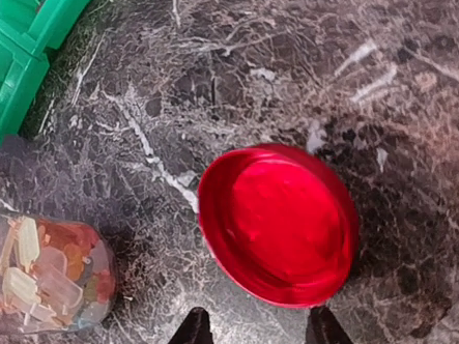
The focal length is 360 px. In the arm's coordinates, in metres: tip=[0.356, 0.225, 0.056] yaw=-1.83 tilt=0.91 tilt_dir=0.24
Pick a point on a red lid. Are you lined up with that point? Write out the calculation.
Red lid: at (278, 211)
Going straight down, the gripper lands at: (304, 308)
Error right in the picture ≈ -0.006 m
Error up in the picture ≈ 0.036 m
Picture right, in the arm's axes = (cos(yaw), sin(yaw)) = (cos(-1.83), sin(-1.83)) = (-0.256, -0.967)
Picture up, in the arm's axes = (-sin(yaw), cos(yaw)) = (0.967, -0.256)
Move = error right × picture right + error up × picture up = -0.006 × (-0.256, -0.967) + 0.036 × (0.967, -0.256) = (0.036, -0.003) m
New position = tip + move = (0.356, 0.225) + (0.036, -0.003) = (0.392, 0.222) m
Length of the move = √(0.036² + (-0.003)²) = 0.036 m
Lined up (within 0.02 m)? 0.036 ≥ 0.02, so no
